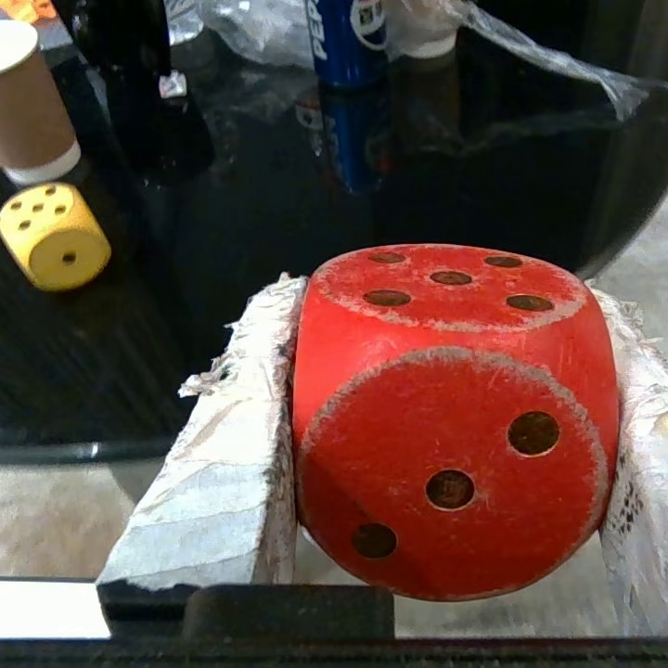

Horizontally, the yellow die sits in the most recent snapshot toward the left.
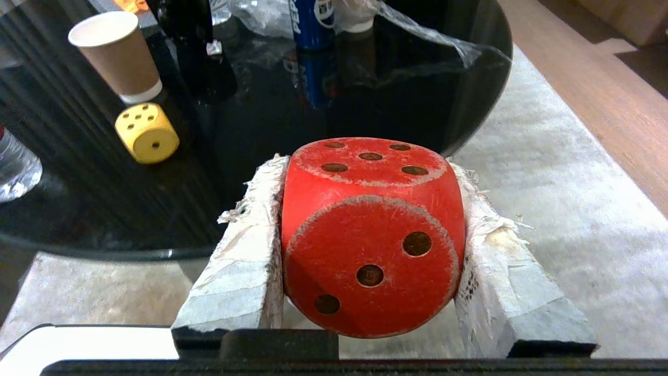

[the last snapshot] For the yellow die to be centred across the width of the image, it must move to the right.
